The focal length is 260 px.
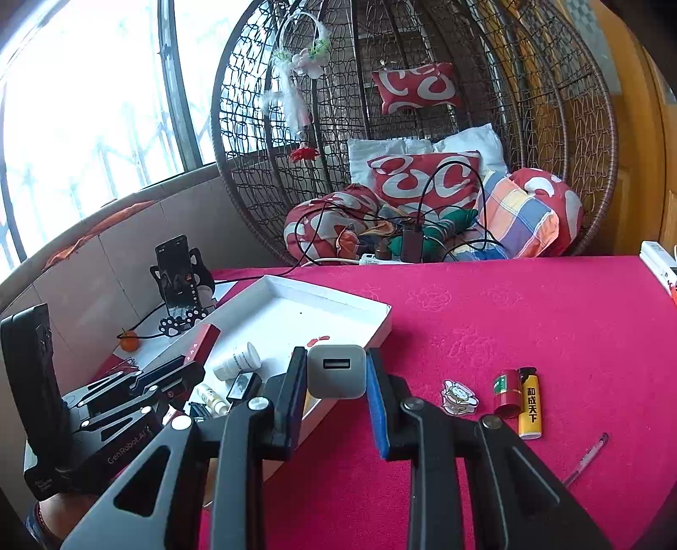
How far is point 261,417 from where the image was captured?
0.070 meters

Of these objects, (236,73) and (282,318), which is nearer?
(282,318)

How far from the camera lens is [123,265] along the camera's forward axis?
0.453 m

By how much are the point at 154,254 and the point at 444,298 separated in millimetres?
645

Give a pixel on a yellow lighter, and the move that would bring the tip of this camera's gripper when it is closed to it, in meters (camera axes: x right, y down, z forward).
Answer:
(529, 408), offset (0.177, 0.077, 0.041)

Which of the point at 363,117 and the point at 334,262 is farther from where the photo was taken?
the point at 363,117

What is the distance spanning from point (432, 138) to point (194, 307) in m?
0.984

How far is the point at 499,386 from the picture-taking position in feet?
0.642

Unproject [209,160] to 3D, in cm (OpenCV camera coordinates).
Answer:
(-47.0, -46.4, 80.9)

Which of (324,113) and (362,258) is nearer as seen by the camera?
(362,258)

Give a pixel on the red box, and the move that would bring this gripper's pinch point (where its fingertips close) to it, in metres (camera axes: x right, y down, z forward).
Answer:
(198,345), offset (-0.113, 0.012, 0.058)

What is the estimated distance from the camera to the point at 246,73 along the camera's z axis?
525 mm

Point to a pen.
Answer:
(588, 459)

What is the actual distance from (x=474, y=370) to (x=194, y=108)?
4.100ft

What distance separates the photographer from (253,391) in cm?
27.4

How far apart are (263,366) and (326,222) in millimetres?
349

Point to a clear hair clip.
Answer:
[459,396]

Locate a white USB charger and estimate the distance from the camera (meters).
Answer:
[336,372], 0.109 meters

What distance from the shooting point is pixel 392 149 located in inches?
33.61

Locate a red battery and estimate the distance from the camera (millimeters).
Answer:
(506, 391), 184 millimeters

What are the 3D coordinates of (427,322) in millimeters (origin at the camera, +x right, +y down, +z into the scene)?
(121, 49, 328)

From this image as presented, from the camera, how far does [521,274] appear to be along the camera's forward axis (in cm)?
34.7

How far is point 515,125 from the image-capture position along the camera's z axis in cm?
59.1
